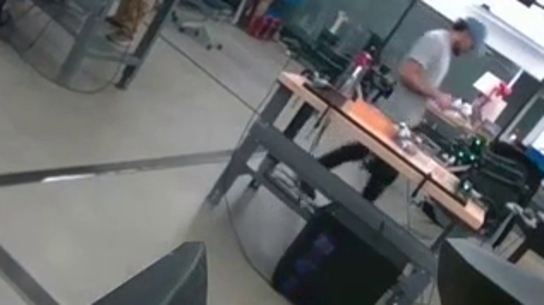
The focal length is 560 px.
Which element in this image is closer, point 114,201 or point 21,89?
point 114,201

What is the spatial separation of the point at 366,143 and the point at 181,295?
2.669 m

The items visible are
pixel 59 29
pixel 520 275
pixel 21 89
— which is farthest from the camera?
pixel 59 29

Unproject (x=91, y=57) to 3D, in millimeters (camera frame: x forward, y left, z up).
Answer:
(3621, 1153, 609)

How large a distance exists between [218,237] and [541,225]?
1.648m

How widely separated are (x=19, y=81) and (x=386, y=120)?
202.2 cm

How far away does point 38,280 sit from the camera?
1869 millimetres

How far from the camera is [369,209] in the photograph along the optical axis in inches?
104.37

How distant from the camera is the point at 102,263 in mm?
2138

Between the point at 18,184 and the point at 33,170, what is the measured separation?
0.154 metres

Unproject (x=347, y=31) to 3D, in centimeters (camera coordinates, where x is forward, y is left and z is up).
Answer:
(477.7, -64.6, 102.7)

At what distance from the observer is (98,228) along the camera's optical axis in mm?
2310

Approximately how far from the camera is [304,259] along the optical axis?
8.676 feet

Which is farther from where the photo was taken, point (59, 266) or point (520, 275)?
point (59, 266)

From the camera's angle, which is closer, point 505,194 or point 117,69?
point 505,194

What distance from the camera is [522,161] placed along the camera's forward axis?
3090 millimetres

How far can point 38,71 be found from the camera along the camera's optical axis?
3279 mm

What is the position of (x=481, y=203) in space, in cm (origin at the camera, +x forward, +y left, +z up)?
(286.6, -109.2, -26.4)

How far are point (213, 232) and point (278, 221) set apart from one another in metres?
0.624

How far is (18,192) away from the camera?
7.247 ft

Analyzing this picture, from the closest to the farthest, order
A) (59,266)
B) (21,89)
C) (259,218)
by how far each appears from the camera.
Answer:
(59,266) → (21,89) → (259,218)

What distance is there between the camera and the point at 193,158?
347.5cm

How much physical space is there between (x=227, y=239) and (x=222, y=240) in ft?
0.154
